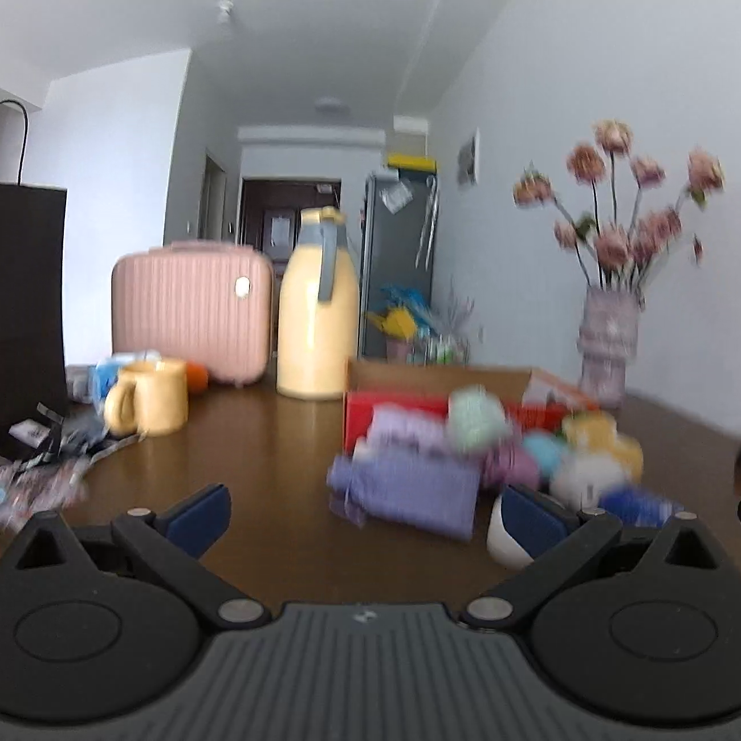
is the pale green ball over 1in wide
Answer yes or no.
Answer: yes
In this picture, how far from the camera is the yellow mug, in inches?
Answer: about 18.9in
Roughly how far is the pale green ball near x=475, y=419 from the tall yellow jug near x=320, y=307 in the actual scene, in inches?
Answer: about 14.2in
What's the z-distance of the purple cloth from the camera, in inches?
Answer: about 13.9in
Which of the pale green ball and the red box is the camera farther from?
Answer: the red box
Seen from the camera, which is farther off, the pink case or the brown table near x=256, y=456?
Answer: the pink case
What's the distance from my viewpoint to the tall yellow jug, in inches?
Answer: about 26.3in
